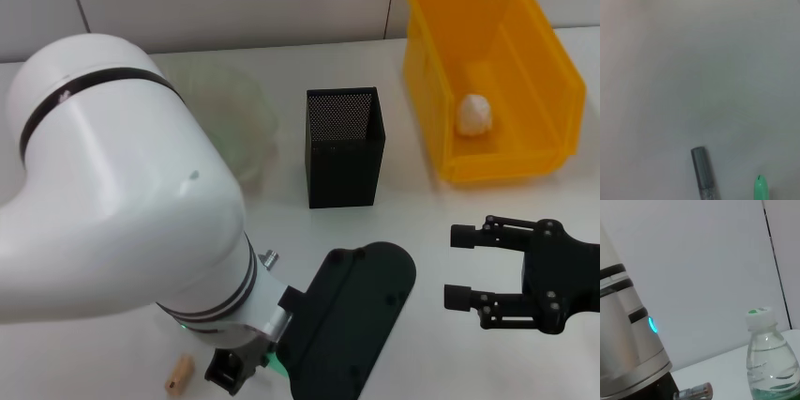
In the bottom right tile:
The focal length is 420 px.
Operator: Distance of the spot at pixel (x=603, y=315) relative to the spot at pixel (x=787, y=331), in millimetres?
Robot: Approx. 768 mm
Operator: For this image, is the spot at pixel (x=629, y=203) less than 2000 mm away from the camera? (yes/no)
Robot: Yes
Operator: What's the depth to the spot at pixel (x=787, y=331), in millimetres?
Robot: Approx. 1002 mm
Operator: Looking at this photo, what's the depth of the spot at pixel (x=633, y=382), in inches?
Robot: Approx. 11.8 in
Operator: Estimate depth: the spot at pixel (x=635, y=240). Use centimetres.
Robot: Approx. 88.8 cm
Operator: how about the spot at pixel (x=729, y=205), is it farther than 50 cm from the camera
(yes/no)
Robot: Yes
